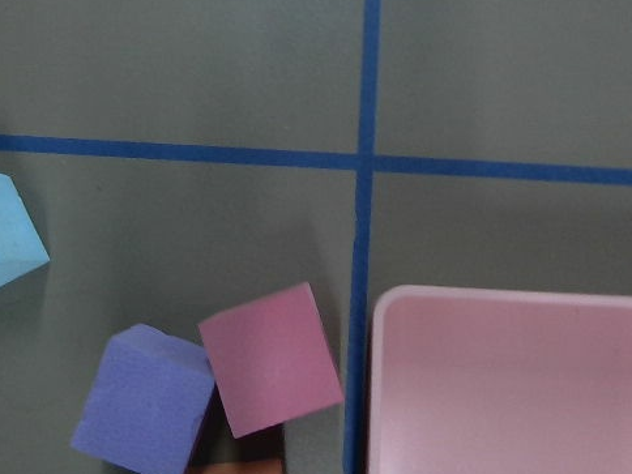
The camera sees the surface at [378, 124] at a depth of 37.1 cm.
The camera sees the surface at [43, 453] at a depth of 36.3 cm.
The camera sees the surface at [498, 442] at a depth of 36.4 cm.
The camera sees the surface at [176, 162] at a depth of 36.9 cm.
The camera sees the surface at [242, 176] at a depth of 36.9 cm.
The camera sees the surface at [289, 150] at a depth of 37.0 cm.
